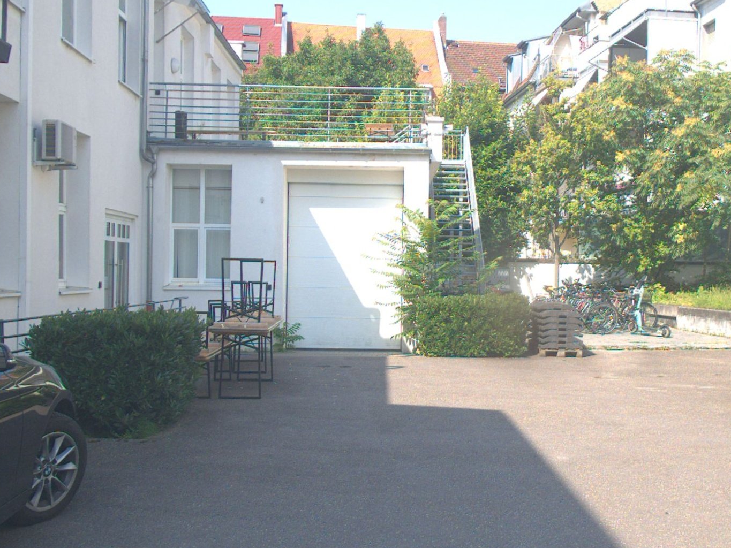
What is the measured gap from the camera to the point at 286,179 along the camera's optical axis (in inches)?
714

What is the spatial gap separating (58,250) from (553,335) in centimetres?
865

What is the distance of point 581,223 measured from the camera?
27.0 metres

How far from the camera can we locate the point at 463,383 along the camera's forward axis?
11879 mm

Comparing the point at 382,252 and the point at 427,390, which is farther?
the point at 382,252

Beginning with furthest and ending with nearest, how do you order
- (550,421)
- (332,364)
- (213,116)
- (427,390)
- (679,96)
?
(213,116) > (679,96) > (332,364) > (427,390) > (550,421)

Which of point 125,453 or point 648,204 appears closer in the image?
point 125,453

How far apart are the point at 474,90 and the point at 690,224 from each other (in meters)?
10.1

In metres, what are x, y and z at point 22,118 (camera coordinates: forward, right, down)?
(11.79, -4.54, -1.97)

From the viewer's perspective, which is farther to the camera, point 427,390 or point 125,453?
point 427,390

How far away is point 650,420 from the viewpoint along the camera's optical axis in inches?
347

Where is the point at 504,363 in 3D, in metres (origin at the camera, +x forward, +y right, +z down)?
(14.58, 2.36, 1.45)

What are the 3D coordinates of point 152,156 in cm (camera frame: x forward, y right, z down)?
(1774, -429, -226)

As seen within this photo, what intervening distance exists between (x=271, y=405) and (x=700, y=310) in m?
14.4

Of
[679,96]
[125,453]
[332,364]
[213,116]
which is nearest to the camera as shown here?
[125,453]

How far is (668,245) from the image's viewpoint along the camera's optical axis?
977 inches

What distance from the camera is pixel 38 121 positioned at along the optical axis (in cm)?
1235

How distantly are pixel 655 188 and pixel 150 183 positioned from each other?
13652 mm

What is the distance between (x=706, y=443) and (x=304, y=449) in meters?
3.63

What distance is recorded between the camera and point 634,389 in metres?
11.6

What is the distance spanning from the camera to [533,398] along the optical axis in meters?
10.6

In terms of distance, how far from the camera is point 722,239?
24358mm

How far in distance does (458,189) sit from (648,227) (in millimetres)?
5521
